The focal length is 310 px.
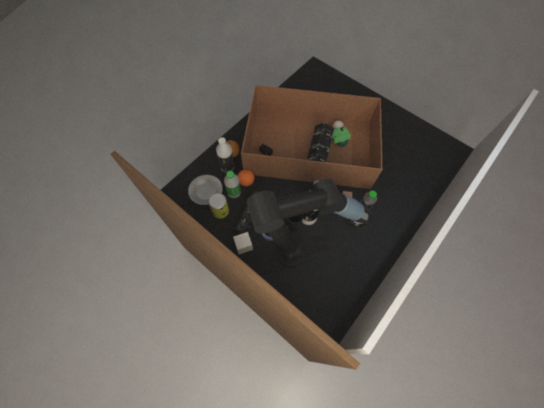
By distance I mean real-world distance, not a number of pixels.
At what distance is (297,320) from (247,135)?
0.850 m

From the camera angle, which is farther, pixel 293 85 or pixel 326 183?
pixel 293 85

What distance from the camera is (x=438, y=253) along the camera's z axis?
2096 mm

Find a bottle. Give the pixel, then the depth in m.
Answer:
(225, 156), 1.379 m

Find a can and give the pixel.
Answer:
[218, 205]

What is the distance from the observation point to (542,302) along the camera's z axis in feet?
6.451

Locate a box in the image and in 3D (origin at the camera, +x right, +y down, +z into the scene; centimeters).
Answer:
(320, 143), at (22.3, -27.9, 144.3)

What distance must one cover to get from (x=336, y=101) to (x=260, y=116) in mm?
397

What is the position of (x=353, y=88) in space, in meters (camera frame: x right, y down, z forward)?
(0.450, -0.638, 1.743)

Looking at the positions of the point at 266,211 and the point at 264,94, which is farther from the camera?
the point at 264,94

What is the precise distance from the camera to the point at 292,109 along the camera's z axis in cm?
162.7

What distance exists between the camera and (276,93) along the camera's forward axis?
1.544 metres

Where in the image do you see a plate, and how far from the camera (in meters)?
(204, 188), 1.460 meters

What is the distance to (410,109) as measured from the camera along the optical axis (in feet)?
8.622

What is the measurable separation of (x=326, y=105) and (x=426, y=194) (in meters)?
0.644

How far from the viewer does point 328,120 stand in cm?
164.1

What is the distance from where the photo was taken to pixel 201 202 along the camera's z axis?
4.654ft

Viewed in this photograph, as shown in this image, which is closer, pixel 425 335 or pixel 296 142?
pixel 296 142

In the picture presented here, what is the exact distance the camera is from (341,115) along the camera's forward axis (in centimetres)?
162.0

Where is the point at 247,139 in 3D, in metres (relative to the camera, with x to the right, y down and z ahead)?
(-0.112, -0.299, 1.466)

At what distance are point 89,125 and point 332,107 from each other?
2.012m
